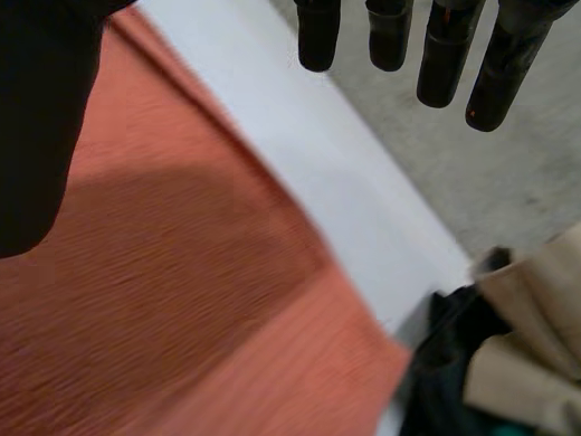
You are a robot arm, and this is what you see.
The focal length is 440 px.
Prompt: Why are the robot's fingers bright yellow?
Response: They aren't yellow; they're black.

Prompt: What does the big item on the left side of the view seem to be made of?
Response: It seems to be made of soft woven fabric.

Prompt: Work out which of the surface at (259, 250) and the spot near (172, 332) is closer to the camera.
Response: spot near (172, 332)

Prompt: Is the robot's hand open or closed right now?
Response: It looks open.

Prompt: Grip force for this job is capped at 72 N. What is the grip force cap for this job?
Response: The grip force is capped at 72 N.

